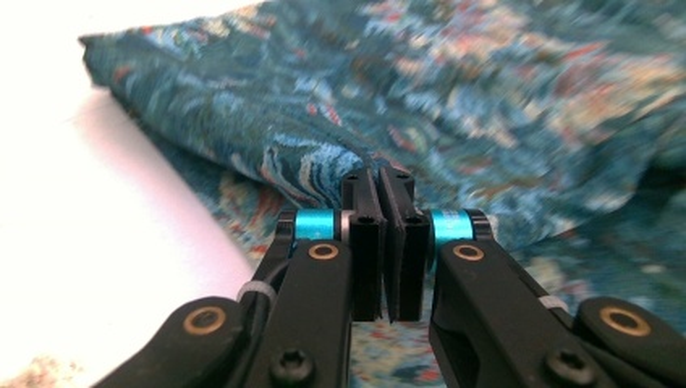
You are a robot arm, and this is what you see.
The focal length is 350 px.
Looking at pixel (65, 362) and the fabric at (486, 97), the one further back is the fabric at (486, 97).
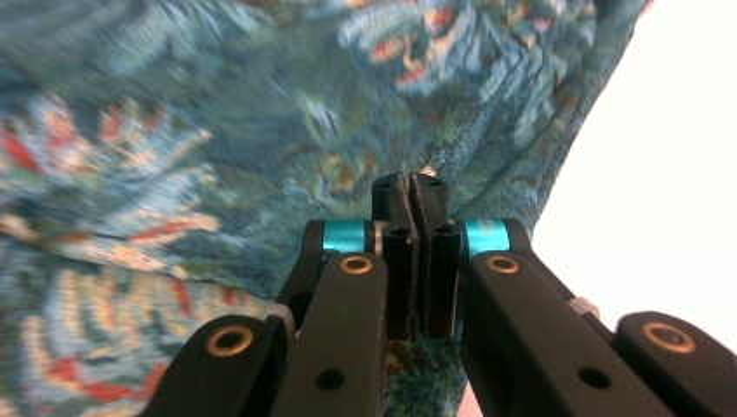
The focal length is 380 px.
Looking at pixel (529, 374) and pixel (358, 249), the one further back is pixel (358, 249).
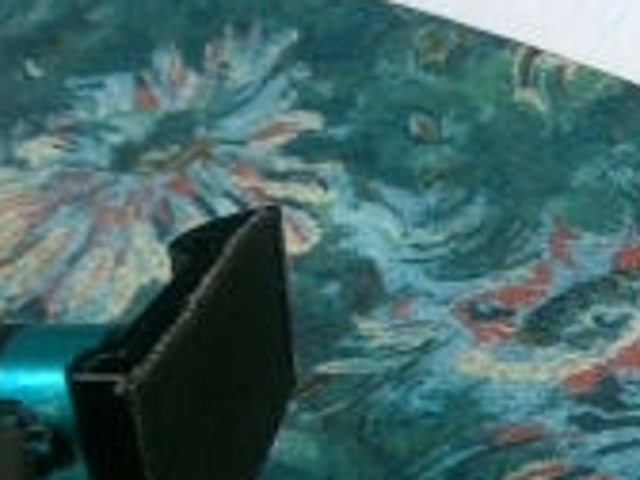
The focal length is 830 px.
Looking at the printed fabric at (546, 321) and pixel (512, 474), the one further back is the printed fabric at (546, 321).
